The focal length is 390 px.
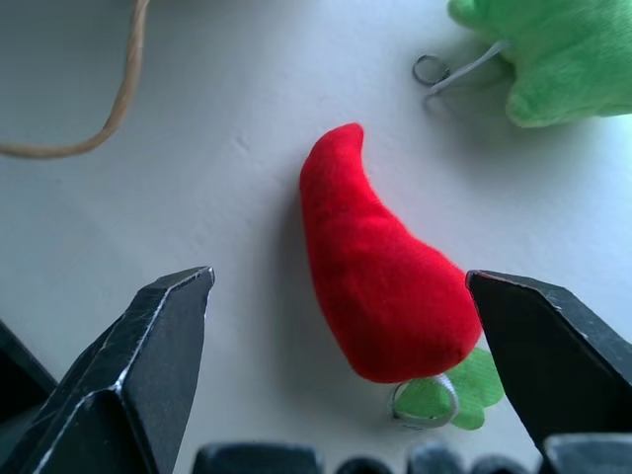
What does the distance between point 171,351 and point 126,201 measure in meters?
0.137

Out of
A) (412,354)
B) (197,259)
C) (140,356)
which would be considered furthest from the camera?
(197,259)

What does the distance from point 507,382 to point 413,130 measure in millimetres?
133

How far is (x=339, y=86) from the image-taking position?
7.96 inches

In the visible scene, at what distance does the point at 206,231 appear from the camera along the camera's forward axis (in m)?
0.186

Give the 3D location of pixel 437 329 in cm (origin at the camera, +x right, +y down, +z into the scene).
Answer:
(3.8, 2.8, 11.7)

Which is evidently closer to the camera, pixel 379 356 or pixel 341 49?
pixel 379 356

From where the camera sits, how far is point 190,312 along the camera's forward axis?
0.087 m

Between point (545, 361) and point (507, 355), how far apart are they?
0.014 metres

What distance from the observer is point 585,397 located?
6.4 centimetres

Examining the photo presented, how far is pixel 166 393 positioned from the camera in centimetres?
7.1

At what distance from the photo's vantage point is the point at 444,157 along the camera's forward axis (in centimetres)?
18.3

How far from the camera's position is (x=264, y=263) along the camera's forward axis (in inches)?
7.07

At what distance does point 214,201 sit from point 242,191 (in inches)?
0.56

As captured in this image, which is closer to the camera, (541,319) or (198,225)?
(541,319)

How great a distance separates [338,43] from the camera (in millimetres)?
208

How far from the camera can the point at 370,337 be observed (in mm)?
129

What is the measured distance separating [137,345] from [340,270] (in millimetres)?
85

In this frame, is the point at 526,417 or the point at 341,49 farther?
the point at 341,49

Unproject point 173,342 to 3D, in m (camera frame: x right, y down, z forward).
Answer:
(-0.027, 0.020, 0.075)

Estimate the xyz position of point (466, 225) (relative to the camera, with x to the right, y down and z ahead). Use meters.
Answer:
(0.069, -0.005, 0.172)

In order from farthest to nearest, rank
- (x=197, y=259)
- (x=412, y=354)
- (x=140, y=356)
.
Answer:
(x=197, y=259), (x=412, y=354), (x=140, y=356)

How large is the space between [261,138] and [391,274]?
10.7cm
